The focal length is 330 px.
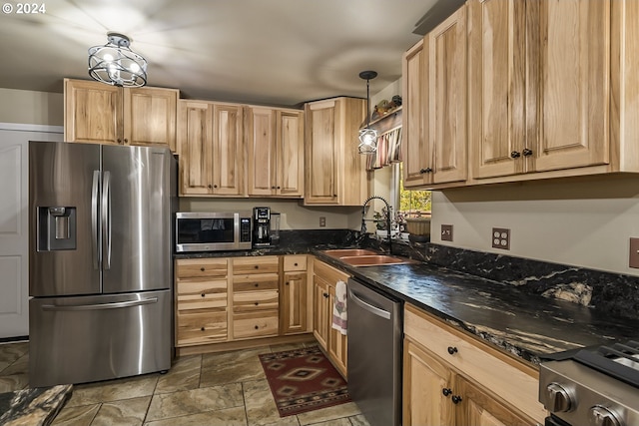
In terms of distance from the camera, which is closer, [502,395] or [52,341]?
[502,395]

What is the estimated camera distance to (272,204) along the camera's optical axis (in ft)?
12.2

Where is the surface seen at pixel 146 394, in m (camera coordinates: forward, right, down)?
(2.29, -1.20, 1.26)

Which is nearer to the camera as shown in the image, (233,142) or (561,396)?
(561,396)

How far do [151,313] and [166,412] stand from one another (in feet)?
2.45

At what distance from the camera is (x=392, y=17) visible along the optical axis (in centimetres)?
197

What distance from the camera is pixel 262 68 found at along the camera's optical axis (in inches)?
106

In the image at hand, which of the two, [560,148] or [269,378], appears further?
[269,378]

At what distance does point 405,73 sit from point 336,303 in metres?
1.58

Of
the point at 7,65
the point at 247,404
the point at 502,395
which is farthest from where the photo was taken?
the point at 7,65

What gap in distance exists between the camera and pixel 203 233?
306 cm

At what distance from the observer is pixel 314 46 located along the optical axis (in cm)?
233

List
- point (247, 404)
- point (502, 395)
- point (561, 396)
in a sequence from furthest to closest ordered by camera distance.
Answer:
point (247, 404), point (502, 395), point (561, 396)

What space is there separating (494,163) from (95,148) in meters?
2.57

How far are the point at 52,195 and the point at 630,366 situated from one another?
10.1 feet

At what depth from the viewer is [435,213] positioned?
2.30 m

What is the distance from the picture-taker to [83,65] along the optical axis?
2.61 meters

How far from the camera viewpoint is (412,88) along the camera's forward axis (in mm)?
2029

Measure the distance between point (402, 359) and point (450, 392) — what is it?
340 millimetres

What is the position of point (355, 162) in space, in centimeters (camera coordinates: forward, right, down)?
(331, 36, -51)

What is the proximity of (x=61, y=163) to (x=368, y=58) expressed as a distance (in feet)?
7.70

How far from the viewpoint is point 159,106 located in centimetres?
301

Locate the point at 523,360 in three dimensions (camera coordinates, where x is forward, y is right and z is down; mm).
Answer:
(932, 575, 416)
